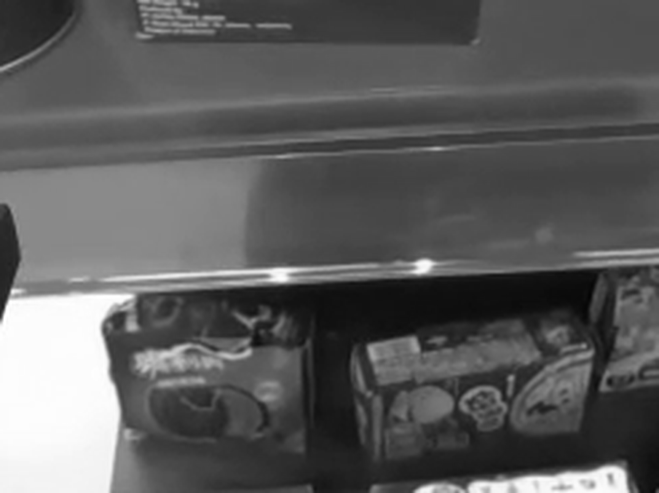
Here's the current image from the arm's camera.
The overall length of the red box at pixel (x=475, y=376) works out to 5.6 inches.
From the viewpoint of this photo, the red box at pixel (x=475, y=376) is 20.4 inches away.
